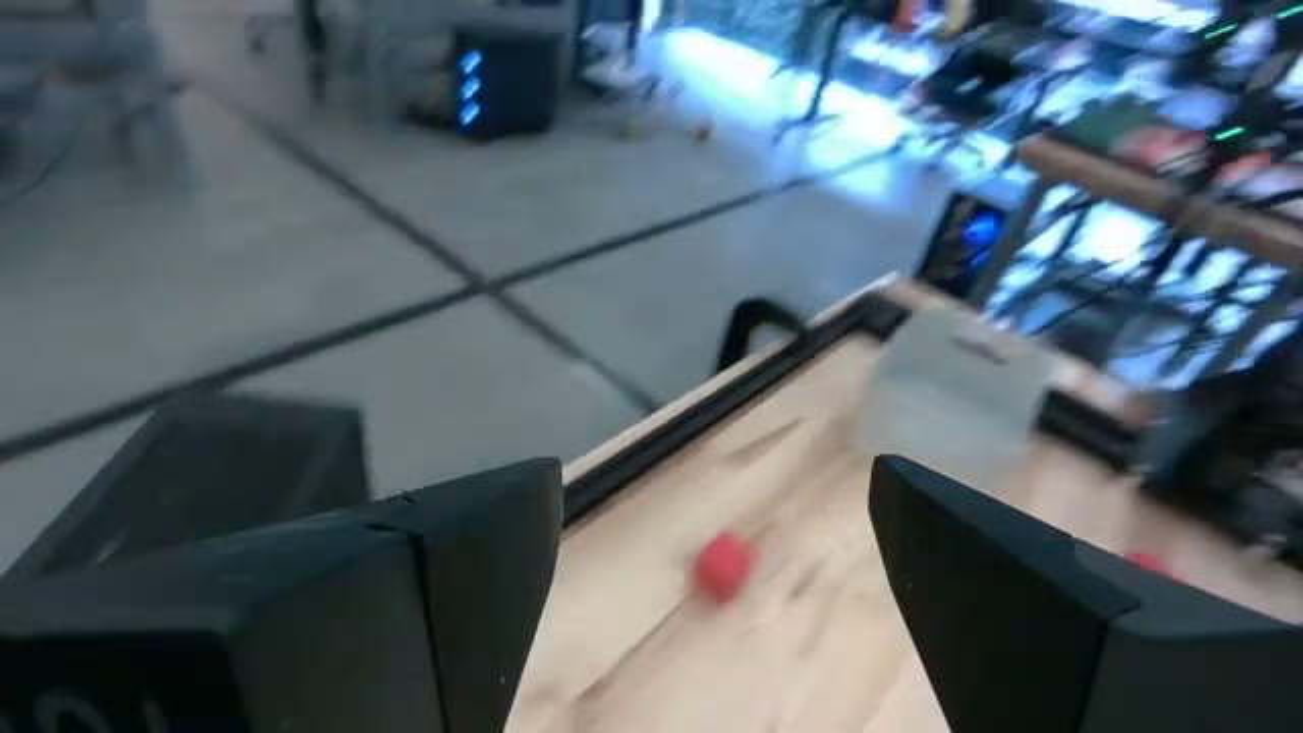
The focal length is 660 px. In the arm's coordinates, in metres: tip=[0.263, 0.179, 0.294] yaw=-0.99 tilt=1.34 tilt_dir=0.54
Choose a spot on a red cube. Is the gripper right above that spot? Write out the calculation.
Red cube: pixel (719, 567)
Spot straight below the gripper: below the image
Gap right in the image ≈ 0.081 m
Gap up in the image ≈ 0.217 m
Image right, in the arm's axes = (cos(yaw), sin(yaw)) = (cos(-0.99), sin(-0.99)) = (0.549, -0.836)
Image up, in the arm's axes = (-sin(yaw), cos(yaw)) = (0.836, 0.549)
Move = gap right × image right + gap up × image up = 0.081 × (0.549, -0.836) + 0.217 × (0.836, 0.549) = (0.226, 0.051) m
Target = tip + move = (0.263, 0.179) + (0.226, 0.051) = (0.489, 0.230) m
Distance to move = √(0.226² + 0.051²) = 0.232 m
Lined up (within 0.02 m)? 0.232 ≥ 0.02, so no
